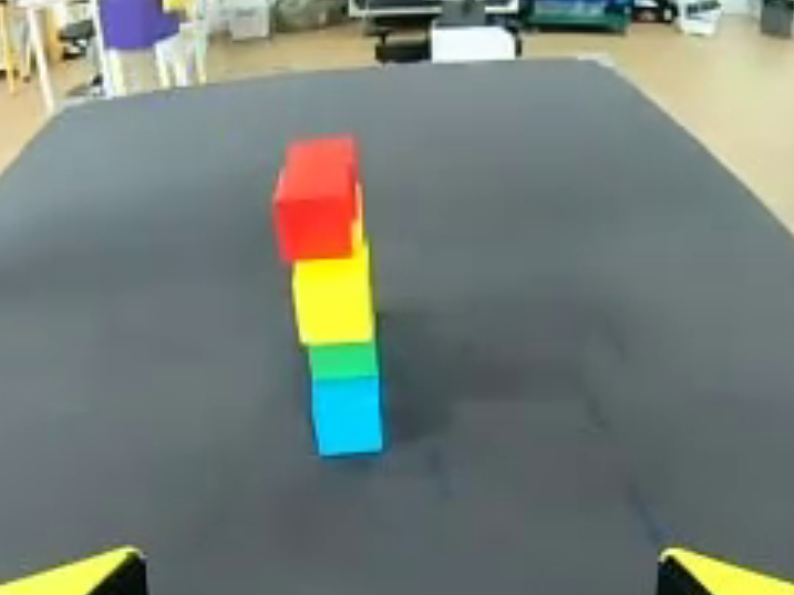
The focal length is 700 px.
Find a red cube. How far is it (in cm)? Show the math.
Location: (320, 181)
Opposite edges: (274, 201), (357, 201)
Span in the image = 357 − 274 = 83 px
Actual span ≈ 3.3 cm
Depth = focal length × actual span / span in the image = 700 × 3.3 / 83 = 27.8 cm
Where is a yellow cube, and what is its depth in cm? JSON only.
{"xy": [333, 307], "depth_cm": 28.5}
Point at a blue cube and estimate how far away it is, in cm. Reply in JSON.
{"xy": [350, 403], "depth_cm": 30.9}
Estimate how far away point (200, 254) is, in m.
0.470
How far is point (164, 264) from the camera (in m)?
0.459
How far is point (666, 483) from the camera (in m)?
0.303
